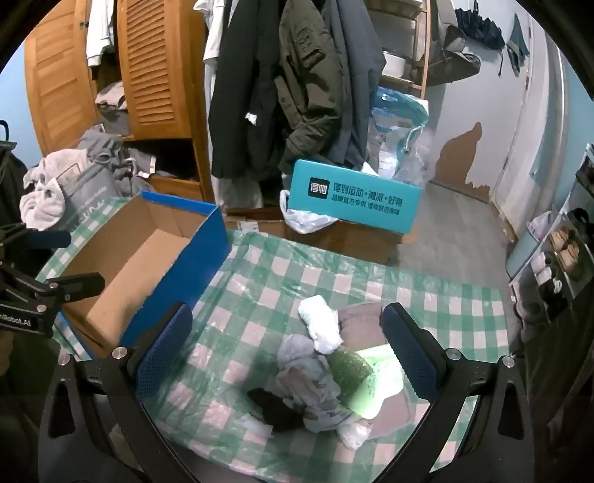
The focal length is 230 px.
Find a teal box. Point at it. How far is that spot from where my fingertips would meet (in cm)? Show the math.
Where the fingertips would meet: at (289, 303), depth ~ 12.9 cm
Teal box: at (353, 197), depth ~ 56.0 cm
Forward = object depth - fingertip depth = 56.0 - 12.9 = 43.1 cm
Right of the fingertips ~ 16.6 cm
Down from the fingertips ~ -14.5 cm
Distance = sqrt(forward**2 + right**2 + down**2) = sqrt(43.1**2 + 16.6**2 + (-14.5)**2) = 48.4 cm
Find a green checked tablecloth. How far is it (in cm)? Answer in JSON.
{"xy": [267, 282], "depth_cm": 39.0}
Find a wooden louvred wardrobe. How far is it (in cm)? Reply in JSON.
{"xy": [149, 67], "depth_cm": 55.5}
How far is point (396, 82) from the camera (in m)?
0.540
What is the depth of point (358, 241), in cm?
65.3
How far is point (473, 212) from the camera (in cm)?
119.9
